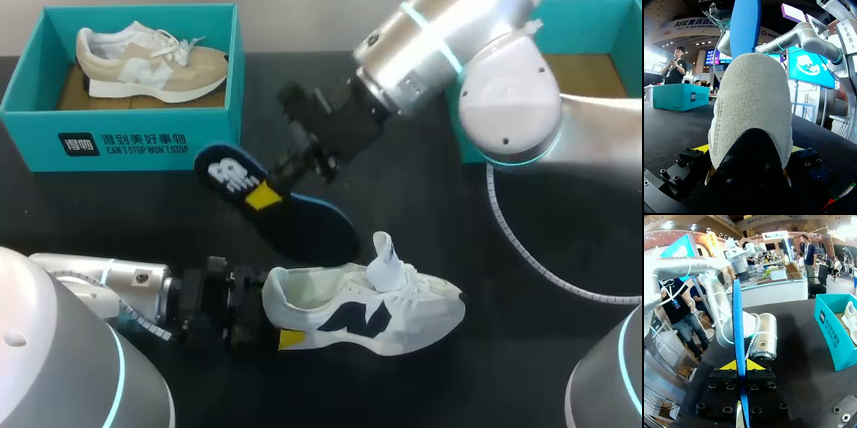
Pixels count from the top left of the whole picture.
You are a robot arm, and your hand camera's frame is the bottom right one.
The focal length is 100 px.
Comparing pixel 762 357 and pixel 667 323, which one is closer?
pixel 762 357

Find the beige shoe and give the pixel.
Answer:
(855,321)

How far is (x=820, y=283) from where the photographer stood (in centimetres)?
151.1

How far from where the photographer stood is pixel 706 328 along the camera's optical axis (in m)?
2.162

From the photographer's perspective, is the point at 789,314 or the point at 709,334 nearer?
the point at 789,314

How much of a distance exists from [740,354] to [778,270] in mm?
1279

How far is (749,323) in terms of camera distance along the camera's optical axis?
351 millimetres

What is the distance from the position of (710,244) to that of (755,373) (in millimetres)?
5566

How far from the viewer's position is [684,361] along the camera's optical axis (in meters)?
0.983

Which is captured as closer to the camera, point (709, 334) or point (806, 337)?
point (806, 337)

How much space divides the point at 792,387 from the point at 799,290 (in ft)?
3.821

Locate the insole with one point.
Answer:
[737,325]

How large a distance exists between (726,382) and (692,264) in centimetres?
44.6

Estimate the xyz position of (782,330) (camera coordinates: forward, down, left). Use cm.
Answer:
(49.8, 4.7, -17.4)

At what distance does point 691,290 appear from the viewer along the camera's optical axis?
183.6cm

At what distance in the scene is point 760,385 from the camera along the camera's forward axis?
7.0 centimetres

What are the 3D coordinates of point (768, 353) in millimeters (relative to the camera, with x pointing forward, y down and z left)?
(304, 103, -61)

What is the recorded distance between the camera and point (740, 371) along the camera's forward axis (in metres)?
0.083

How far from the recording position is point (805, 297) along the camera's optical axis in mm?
1161
